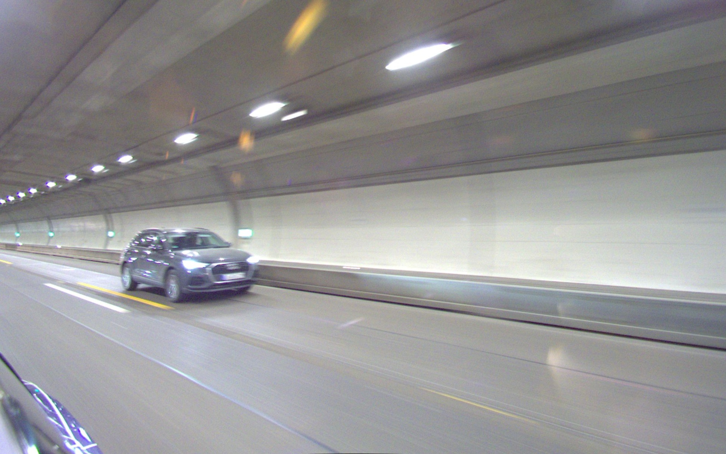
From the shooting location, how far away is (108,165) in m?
20.2

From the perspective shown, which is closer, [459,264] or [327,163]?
[459,264]

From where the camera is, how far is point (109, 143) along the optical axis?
16.2m

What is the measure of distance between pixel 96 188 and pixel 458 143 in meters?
28.7

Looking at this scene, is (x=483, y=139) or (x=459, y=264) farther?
(x=459, y=264)

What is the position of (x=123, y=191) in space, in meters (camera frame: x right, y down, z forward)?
(-17.10, -2.44, 27.53)

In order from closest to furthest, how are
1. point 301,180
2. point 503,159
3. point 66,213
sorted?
point 503,159 < point 301,180 < point 66,213

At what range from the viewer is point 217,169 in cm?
1905

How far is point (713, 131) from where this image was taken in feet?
25.7

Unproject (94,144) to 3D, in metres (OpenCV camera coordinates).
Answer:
(-11.17, -3.35, 16.03)

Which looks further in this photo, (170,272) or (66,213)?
(66,213)

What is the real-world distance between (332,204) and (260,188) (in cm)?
443

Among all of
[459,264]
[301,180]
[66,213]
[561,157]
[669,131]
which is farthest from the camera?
[66,213]

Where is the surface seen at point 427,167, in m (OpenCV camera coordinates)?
(2.26, -1.82, 12.19)

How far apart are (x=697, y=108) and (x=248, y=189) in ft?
53.9

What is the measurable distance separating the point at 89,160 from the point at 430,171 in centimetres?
1767

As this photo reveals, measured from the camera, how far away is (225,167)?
1854 cm

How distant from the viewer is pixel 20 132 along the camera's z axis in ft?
47.3

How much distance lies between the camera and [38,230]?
160 ft

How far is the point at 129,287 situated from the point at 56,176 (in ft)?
65.0

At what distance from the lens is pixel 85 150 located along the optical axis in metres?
17.2

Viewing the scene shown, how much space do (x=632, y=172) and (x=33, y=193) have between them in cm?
4253

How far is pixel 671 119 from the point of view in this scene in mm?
8116
